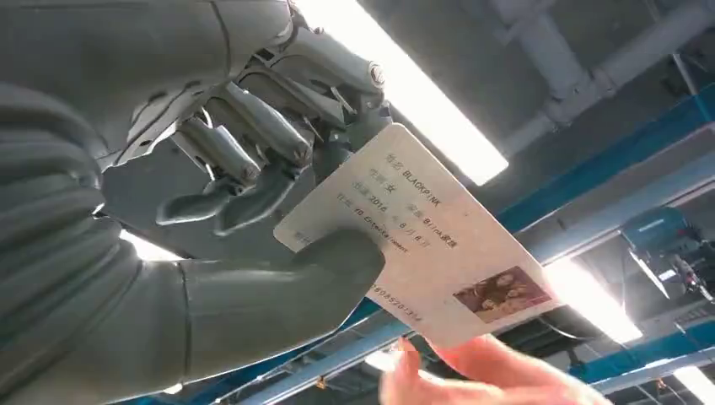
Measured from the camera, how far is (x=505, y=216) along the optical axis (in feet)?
8.41

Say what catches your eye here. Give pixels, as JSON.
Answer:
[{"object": "white ID card", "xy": [422, 241]}]
